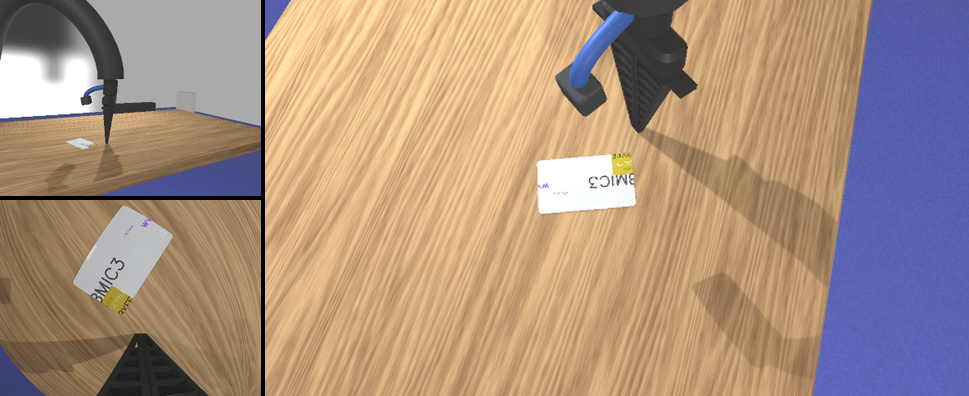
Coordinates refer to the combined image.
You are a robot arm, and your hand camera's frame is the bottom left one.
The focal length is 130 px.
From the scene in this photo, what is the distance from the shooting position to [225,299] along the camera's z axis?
11.9cm

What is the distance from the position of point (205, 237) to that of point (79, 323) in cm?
14.9

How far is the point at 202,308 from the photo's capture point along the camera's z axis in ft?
0.39

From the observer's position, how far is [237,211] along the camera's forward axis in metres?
0.10

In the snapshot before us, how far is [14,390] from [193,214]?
2.79 metres

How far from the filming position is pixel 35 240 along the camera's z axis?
104mm

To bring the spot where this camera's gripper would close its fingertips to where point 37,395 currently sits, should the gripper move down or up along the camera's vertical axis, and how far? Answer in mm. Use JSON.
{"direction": "down", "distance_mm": 1347}

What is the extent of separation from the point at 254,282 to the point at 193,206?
0.391 ft

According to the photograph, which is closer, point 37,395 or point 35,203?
point 35,203

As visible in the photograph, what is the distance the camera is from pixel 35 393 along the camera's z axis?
1.18 m

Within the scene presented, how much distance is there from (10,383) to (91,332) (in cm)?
251.4

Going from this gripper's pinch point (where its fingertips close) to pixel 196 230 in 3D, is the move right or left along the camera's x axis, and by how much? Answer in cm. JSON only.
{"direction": "right", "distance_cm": 5.4}

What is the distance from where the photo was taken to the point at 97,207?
0.10 metres

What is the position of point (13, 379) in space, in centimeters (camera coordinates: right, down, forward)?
(-172.0, 120.8, 115.0)

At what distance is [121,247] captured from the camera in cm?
10.7

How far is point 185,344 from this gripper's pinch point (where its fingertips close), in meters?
0.05

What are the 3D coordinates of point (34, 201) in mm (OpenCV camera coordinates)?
(-109, -110, 94)

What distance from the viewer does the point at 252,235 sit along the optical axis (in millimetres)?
105

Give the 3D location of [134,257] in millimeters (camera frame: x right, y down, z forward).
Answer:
(3, -34, 109)

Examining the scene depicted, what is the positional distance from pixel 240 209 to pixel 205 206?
6.1 centimetres

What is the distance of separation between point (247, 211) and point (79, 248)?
210mm

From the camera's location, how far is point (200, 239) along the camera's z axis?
0.11 metres

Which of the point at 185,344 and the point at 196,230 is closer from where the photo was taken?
the point at 196,230

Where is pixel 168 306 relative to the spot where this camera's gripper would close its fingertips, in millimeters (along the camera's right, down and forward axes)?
(25, -28, -4)
